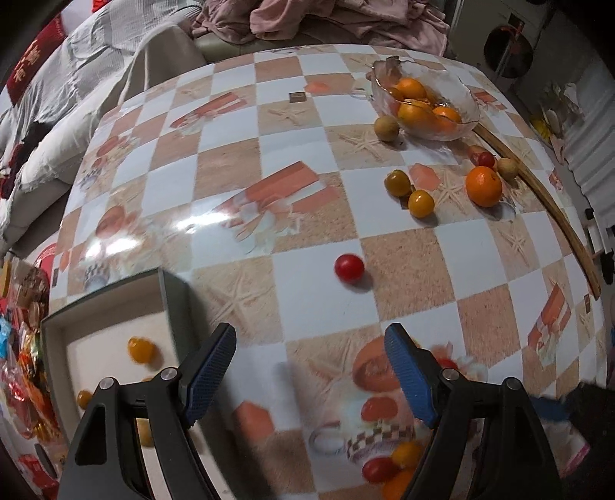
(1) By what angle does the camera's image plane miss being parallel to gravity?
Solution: 69 deg
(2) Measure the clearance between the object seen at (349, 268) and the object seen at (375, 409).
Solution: 81 mm
